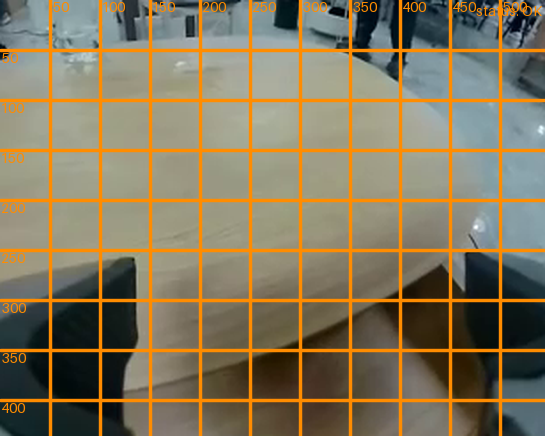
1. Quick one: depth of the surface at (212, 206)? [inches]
8.1 inches
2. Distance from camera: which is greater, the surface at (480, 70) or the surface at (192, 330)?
the surface at (480, 70)
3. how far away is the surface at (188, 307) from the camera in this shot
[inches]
6.4 inches
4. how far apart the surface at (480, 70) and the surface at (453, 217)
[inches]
111.2 inches
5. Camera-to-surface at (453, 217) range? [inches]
8.4 inches
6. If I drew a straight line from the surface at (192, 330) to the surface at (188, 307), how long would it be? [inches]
0.5 inches
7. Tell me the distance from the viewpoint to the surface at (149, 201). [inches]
8.0 inches
